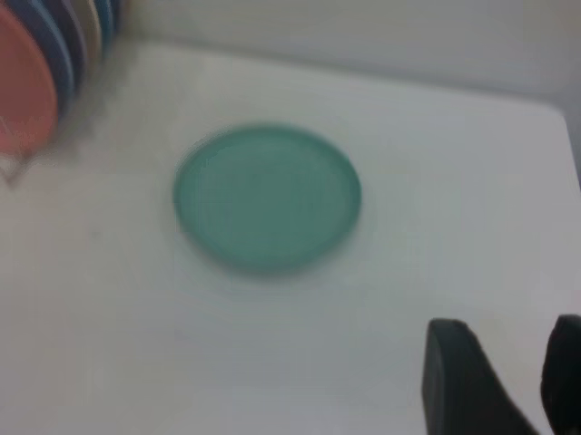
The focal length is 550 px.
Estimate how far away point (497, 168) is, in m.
0.664
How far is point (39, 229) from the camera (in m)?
0.579
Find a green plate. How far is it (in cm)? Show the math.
Location: (267, 195)
Edges: (173, 199), (360, 199)
Apparent span = 360 − 173 = 187 px
True span ≈ 20.3 cm
Distance = focal length × true span ÷ apparent span = 550 × 20.3 ÷ 187 = 59.7 cm
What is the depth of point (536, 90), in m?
0.727
